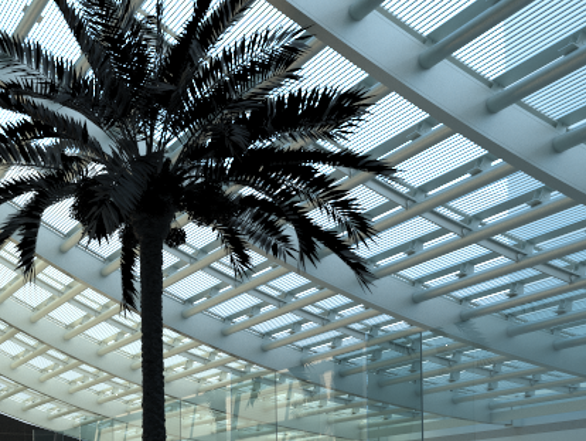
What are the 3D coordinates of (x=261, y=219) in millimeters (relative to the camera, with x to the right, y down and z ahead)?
(-384, -3, 14964)

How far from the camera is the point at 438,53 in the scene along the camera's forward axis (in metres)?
14.1

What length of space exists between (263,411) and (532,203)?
572cm

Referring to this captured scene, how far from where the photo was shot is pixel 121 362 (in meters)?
31.2

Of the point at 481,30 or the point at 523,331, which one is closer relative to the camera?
the point at 523,331

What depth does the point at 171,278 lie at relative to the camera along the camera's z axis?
2375 cm

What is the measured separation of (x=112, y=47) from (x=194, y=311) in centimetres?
1271

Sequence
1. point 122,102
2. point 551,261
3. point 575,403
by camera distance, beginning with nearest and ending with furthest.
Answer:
point 575,403
point 122,102
point 551,261

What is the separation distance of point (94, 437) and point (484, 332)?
944cm

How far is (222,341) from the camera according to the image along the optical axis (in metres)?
25.9

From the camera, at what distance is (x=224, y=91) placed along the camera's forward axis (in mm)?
12585

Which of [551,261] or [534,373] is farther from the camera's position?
[551,261]

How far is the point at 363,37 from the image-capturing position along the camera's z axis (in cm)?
1422

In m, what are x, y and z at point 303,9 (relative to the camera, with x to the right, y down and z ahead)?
(0.08, -2.19, 13.96)

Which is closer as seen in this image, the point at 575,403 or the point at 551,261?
the point at 575,403

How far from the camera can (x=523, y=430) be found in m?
9.01

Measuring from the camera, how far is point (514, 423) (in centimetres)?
911

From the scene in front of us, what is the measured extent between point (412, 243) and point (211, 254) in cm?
402

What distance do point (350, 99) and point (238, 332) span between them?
1412cm

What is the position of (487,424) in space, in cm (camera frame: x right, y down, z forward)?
(147, 154, 940)

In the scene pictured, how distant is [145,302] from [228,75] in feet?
8.10

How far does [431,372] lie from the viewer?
10.2m

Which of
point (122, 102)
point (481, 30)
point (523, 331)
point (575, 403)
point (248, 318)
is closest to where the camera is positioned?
point (575, 403)
